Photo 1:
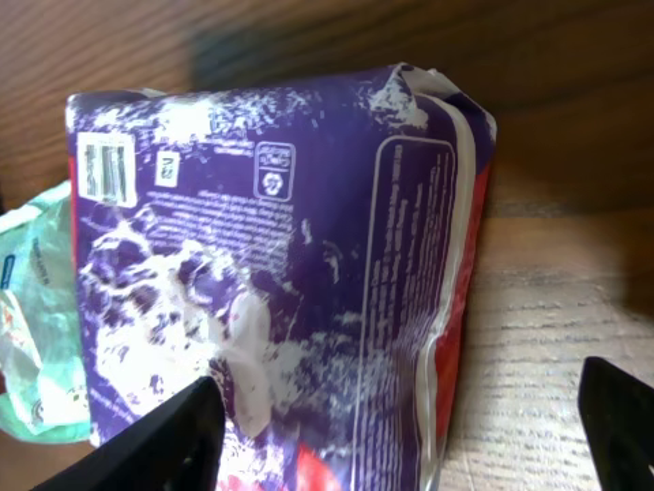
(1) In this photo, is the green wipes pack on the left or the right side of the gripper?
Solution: Left.
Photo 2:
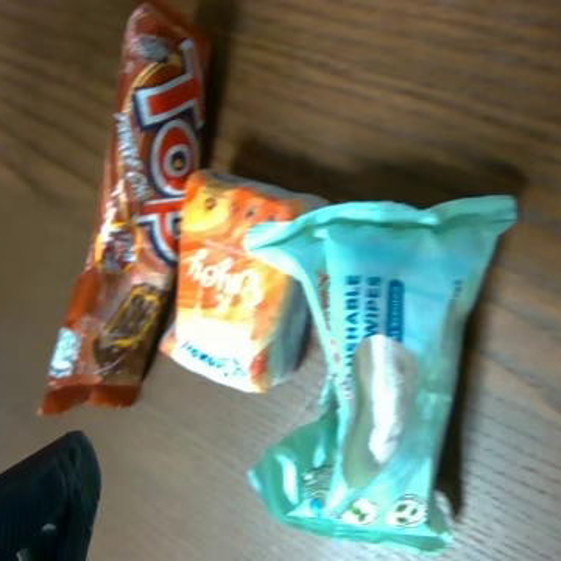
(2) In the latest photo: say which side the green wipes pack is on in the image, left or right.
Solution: Right.
